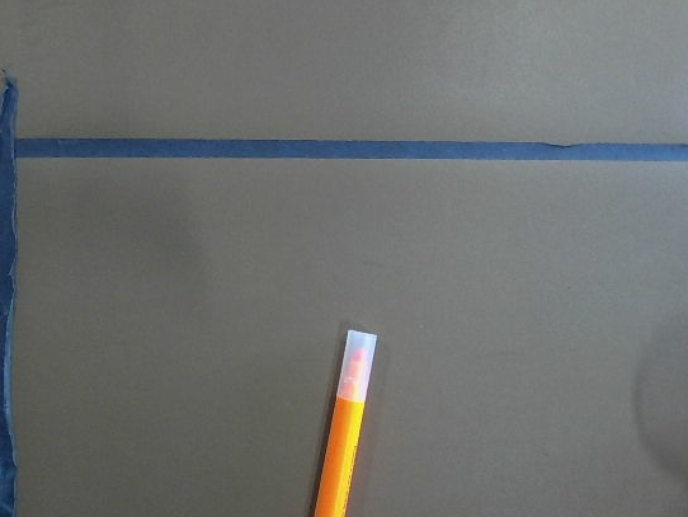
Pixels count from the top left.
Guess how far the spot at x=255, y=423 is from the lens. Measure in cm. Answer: 30.9
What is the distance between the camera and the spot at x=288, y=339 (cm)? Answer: 31.4
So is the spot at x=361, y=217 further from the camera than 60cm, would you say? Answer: no
